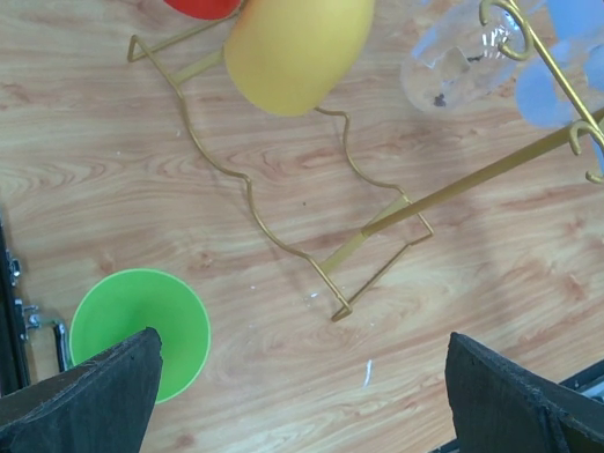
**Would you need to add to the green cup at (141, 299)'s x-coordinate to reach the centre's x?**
yes

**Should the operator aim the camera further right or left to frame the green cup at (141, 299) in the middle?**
left

